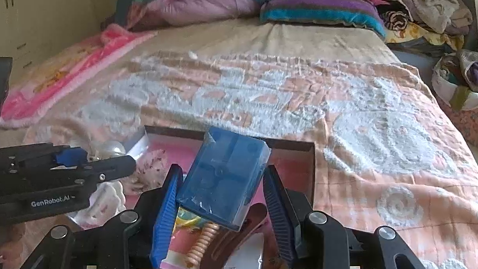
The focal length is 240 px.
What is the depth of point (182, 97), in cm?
57.1
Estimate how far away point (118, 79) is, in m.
0.73
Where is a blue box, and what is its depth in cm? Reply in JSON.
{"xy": [221, 182], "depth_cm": 11.1}
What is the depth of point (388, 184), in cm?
26.2
